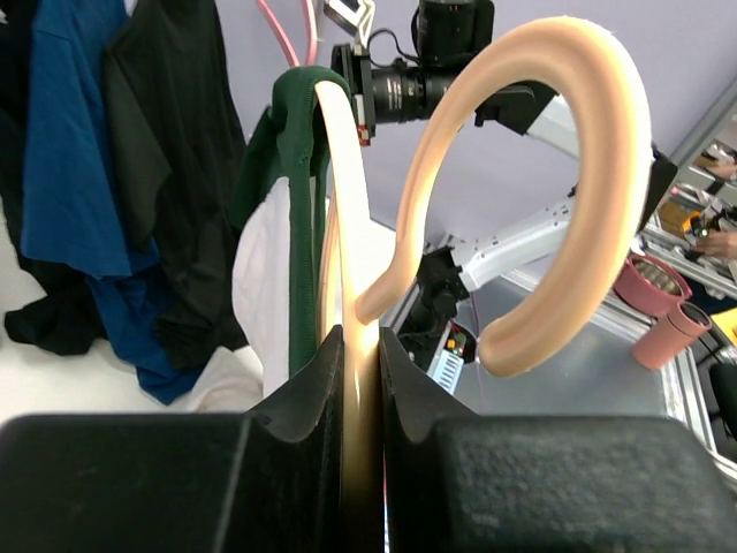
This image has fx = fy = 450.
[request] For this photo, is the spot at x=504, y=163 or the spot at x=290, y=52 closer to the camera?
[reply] the spot at x=290, y=52
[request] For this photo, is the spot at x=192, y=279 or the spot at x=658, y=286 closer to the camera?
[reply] the spot at x=192, y=279
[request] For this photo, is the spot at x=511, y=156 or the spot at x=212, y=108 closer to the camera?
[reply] the spot at x=212, y=108
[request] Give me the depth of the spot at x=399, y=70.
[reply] 45.9 cm
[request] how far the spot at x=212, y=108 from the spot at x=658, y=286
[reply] 101.2 cm
